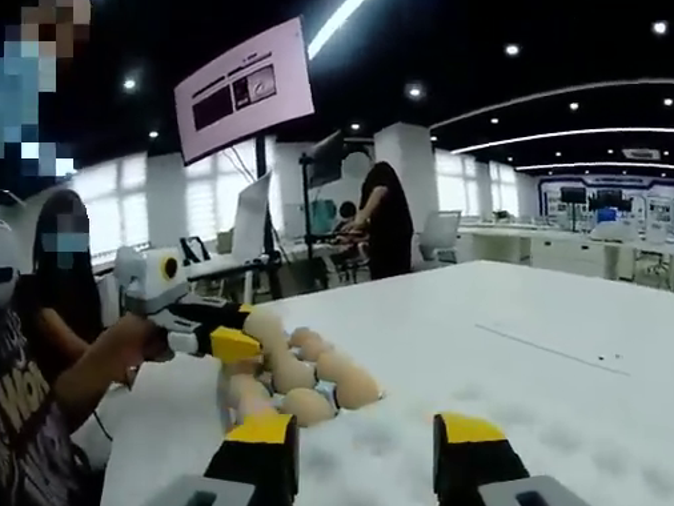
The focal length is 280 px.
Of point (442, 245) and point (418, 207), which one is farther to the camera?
point (418, 207)

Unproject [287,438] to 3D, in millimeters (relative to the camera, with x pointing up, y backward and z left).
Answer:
(-61, -78, 18)

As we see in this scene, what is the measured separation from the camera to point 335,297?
736mm

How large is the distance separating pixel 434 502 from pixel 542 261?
2770 mm

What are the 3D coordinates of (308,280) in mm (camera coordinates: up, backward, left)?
(-223, -2314, 238)

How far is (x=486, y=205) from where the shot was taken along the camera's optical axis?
5536 millimetres

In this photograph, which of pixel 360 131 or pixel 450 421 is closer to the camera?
pixel 450 421

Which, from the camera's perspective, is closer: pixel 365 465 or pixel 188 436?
pixel 365 465

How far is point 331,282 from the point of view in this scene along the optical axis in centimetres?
247.5

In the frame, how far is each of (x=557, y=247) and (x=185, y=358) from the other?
9.132 ft

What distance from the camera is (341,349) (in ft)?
1.384

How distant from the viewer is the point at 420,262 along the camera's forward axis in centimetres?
248.9

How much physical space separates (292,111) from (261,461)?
83.4 cm

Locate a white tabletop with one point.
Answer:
(601, 382)

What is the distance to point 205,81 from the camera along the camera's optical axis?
80.0 centimetres

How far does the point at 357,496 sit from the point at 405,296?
1.899ft

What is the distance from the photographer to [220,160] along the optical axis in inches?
164.44

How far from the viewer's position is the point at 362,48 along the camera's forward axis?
2541mm
